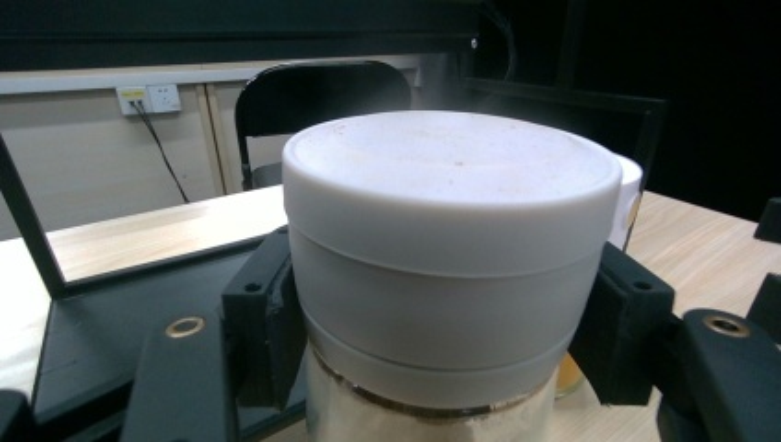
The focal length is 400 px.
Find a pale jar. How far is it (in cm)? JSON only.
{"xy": [442, 277], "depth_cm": 5.6}
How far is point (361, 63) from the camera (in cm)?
101.1
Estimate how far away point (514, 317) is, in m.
0.060
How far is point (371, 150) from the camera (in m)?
0.069
